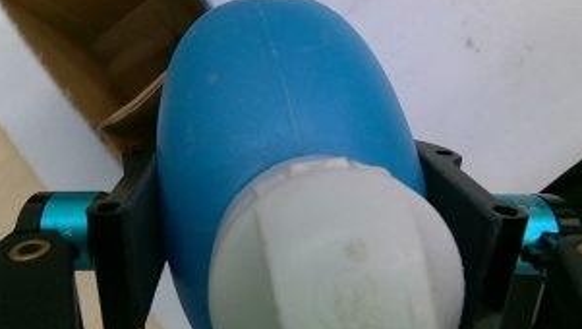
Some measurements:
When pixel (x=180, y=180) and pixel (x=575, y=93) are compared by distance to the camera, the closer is pixel (x=180, y=180).
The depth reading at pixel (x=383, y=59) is 41.7 centimetres.
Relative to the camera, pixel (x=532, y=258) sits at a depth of 8.3 centimetres.
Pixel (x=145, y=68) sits 39.4 centimetres from the camera.
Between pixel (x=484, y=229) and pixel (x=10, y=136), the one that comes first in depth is pixel (x=484, y=229).
